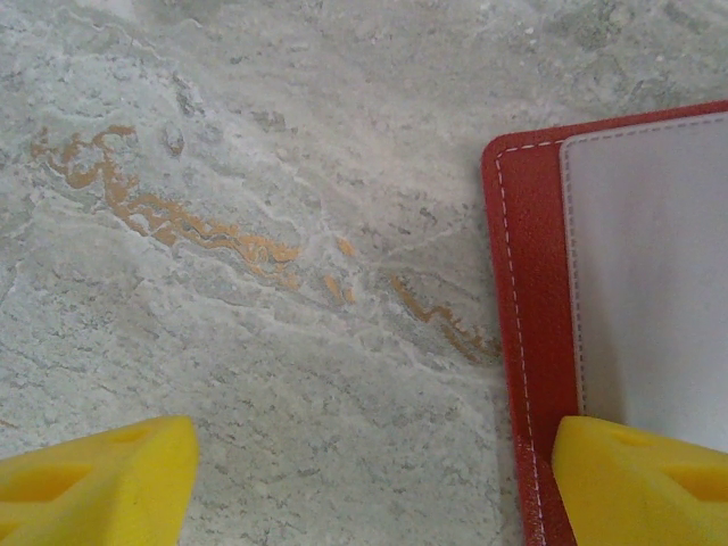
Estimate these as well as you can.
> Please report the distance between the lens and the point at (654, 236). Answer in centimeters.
9.1 cm
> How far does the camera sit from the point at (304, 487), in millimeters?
103 mm
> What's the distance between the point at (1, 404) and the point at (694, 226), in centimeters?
16.7 cm
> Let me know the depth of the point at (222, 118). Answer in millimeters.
102 mm
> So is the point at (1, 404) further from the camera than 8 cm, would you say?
yes
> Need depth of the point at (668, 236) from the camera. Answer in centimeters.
9.1 cm
